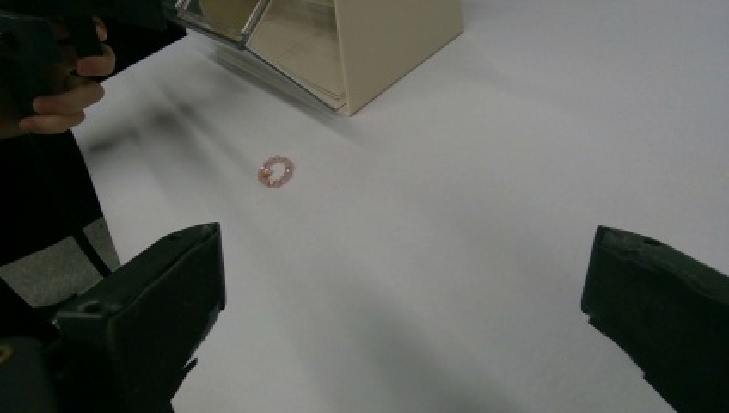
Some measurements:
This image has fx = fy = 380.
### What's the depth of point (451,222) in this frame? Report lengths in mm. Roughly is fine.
190 millimetres

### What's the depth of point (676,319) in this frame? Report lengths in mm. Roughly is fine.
61 millimetres

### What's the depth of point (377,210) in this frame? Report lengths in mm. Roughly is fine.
209 millimetres

